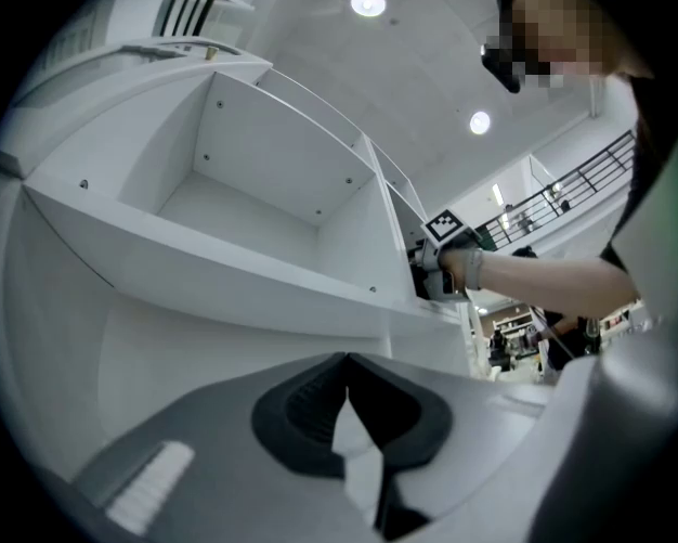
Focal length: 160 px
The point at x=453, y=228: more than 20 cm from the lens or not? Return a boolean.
True

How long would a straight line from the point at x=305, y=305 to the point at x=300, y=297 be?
Roughly 2.2 cm.

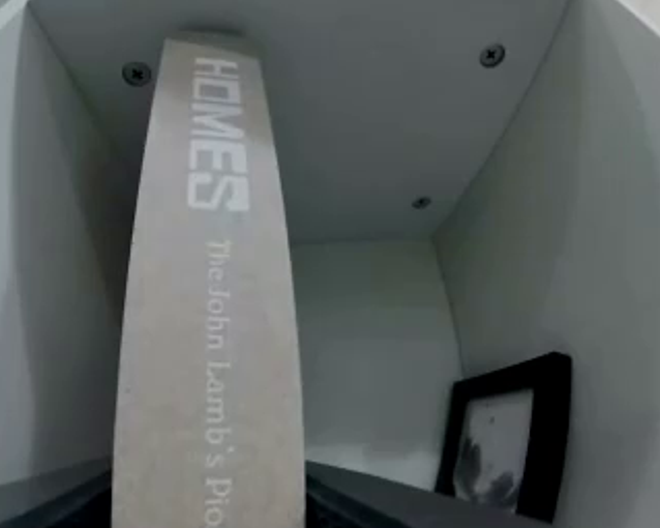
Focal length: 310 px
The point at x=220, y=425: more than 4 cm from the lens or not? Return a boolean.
True

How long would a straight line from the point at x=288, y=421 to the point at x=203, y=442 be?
Roughly 2.2 cm.

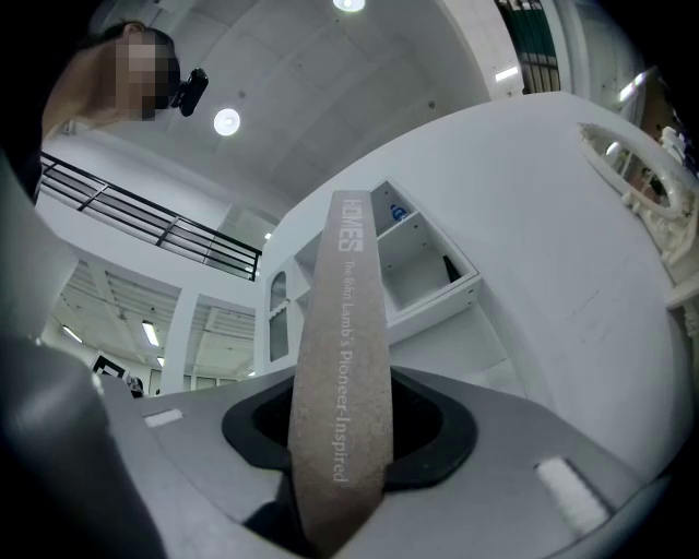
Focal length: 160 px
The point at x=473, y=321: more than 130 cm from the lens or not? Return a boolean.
False

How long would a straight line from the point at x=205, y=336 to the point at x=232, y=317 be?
Roughly 111.7 cm.

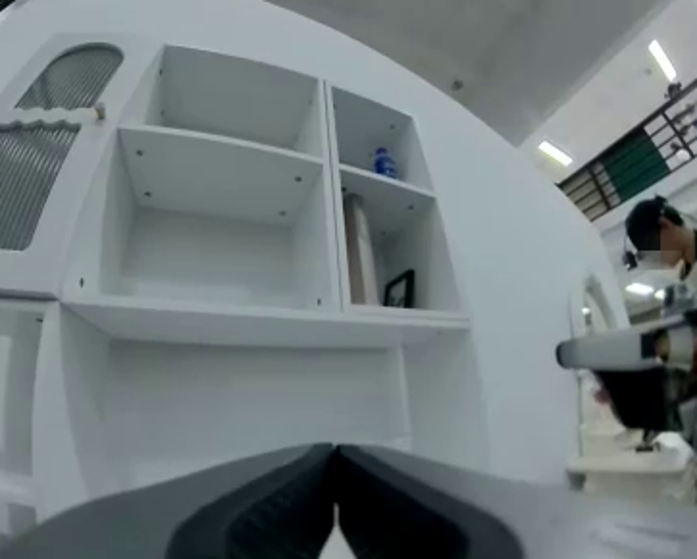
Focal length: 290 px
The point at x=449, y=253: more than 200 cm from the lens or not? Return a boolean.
False

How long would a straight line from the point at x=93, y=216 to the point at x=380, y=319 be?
Roughly 50.9 cm.

